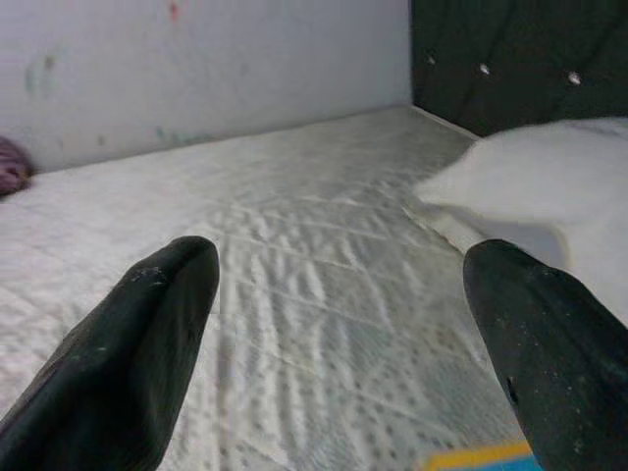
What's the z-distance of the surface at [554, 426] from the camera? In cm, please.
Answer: 6.7
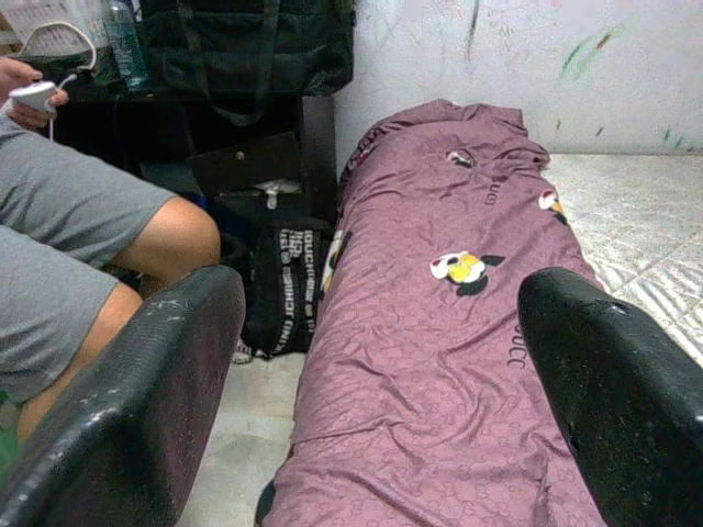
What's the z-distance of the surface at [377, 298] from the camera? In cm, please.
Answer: 72.0
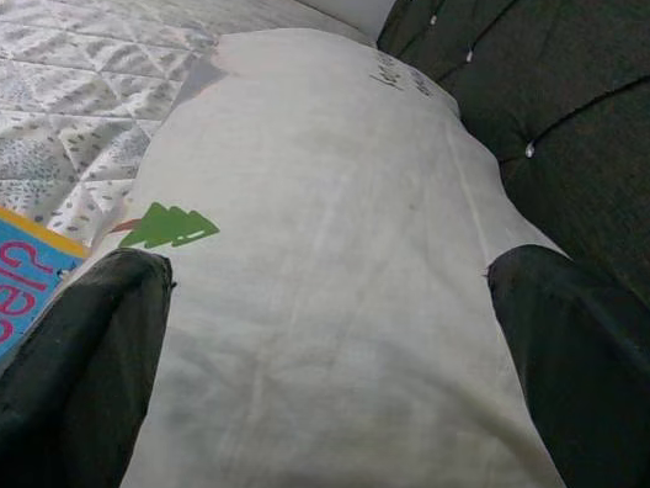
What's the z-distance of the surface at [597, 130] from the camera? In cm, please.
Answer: 40.3
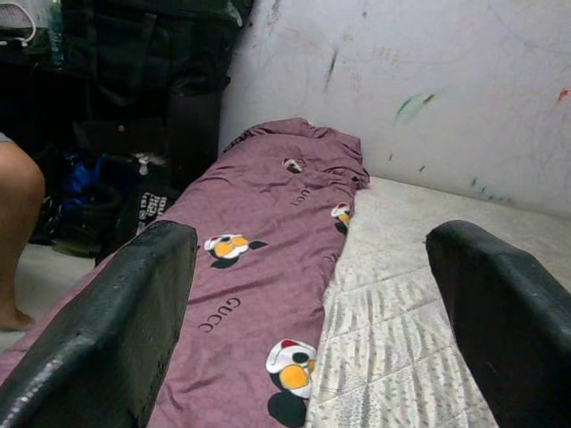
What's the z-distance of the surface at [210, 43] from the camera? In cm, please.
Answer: 100.5
